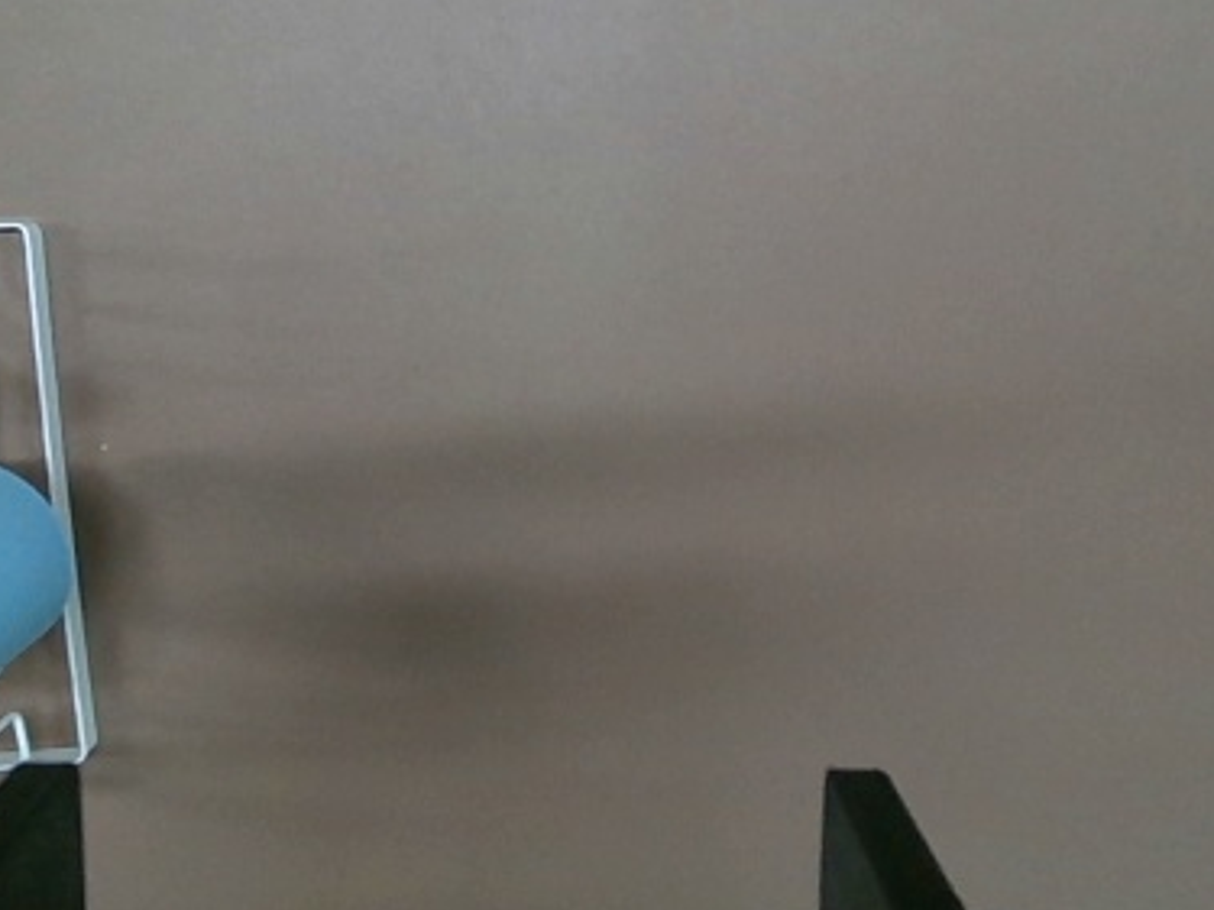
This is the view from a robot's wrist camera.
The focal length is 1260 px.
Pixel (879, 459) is 0.0 in above the table.
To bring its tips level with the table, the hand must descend 14.0 in.
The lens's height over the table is 20.1 in.
